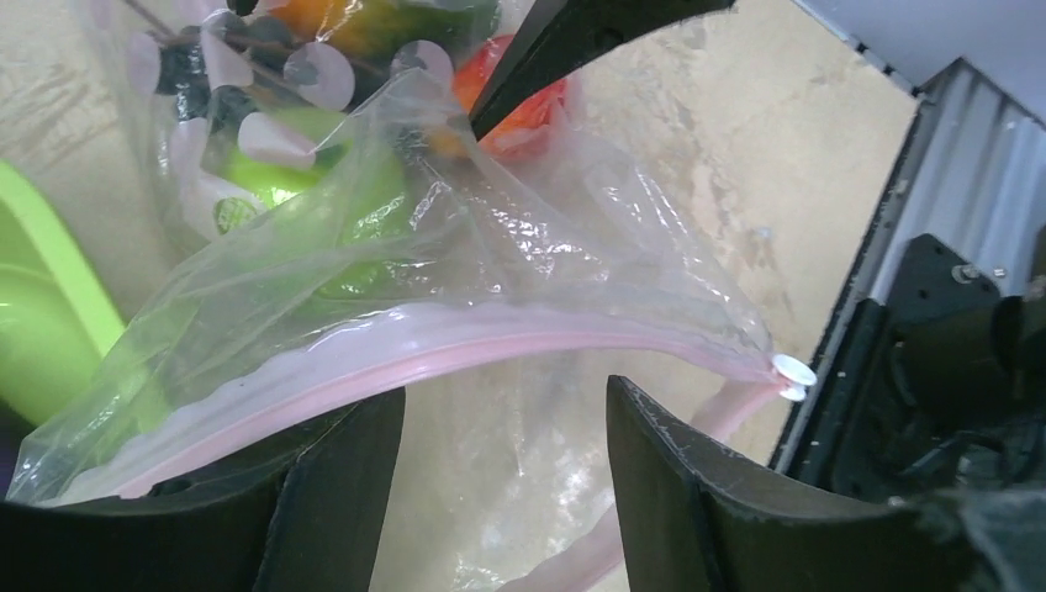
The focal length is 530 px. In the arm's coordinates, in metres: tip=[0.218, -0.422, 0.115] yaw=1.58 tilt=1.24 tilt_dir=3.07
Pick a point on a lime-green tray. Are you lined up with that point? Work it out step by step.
Lime-green tray: pixel (37, 253)
Going straight down, the gripper lands at: (459, 436)
Error right in the image ≈ -0.133 m
Error up in the image ≈ 0.034 m
Image right, in the arm's axes = (cos(yaw), sin(yaw)) = (cos(1.58), sin(1.58)) = (-0.009, 1.000)
Image up, in the arm's axes = (-sin(yaw), cos(yaw)) = (-1.000, -0.009)
Move = error right × image right + error up × image up = -0.133 × (-0.009, 1.000) + 0.034 × (-1.000, -0.009) = (-0.033, -0.133) m
Target = tip + move = (0.218, -0.422) + (-0.033, -0.133) = (0.185, -0.555) m
Distance to move = √((-0.033)² + (-0.133)²) = 0.137 m
Lined up (within 0.02 m)? 0.137 ≥ 0.02, so no
